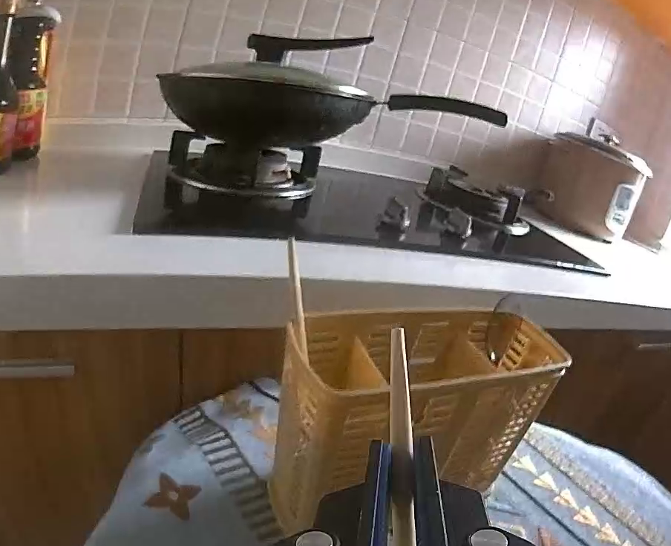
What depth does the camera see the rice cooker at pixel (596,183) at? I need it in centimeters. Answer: Maybe 96.3 cm.
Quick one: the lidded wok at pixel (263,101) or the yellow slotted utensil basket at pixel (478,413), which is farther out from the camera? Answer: The lidded wok is farther.
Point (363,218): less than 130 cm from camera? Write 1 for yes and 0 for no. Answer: 1
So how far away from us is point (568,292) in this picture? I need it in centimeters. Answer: About 54.1 cm from the camera.
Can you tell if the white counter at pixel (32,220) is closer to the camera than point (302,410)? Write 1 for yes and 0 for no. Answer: 0
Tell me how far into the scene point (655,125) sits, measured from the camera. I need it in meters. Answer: About 1.229 m.
